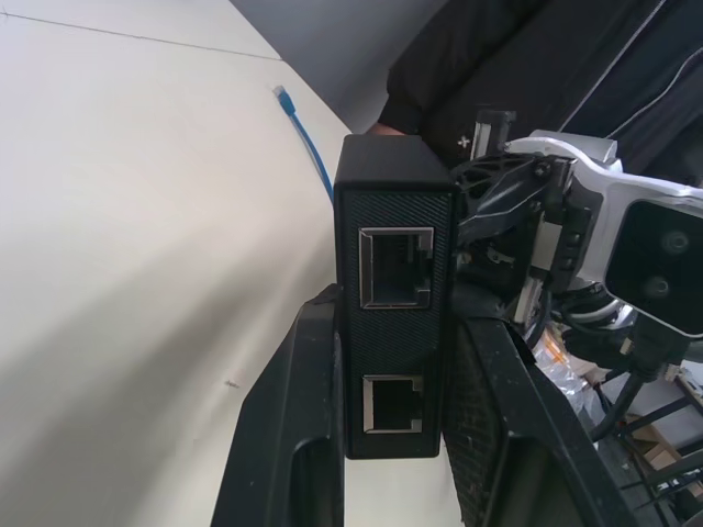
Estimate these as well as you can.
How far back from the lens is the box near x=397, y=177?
3.0in
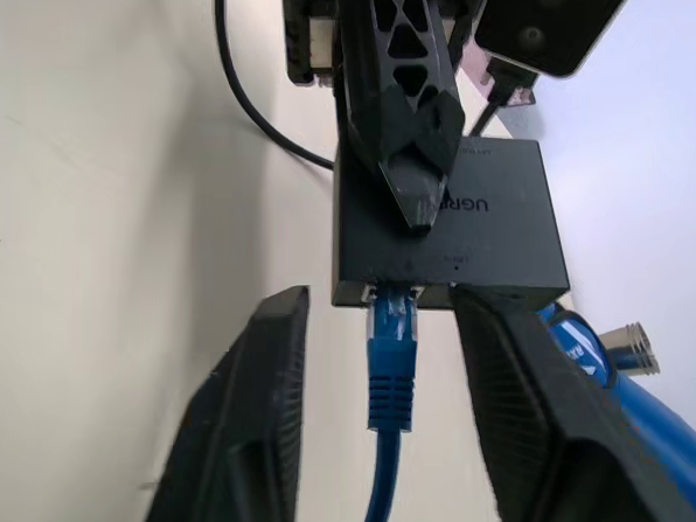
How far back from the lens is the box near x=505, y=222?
4.6in
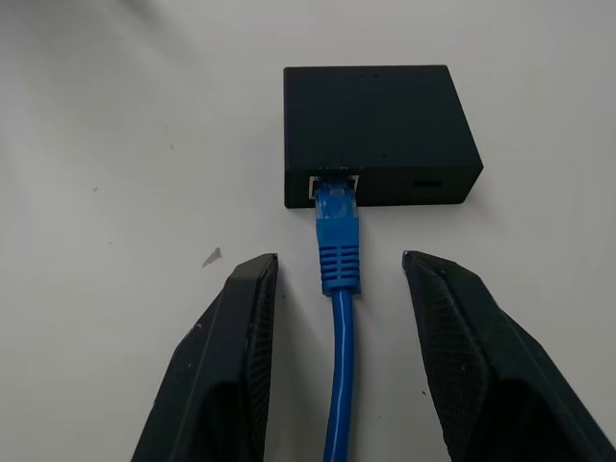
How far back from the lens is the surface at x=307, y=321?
3.9in
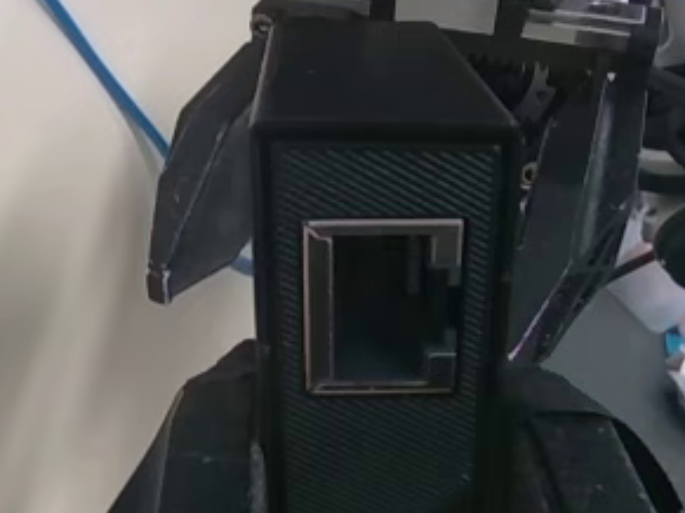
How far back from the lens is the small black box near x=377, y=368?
3.1in
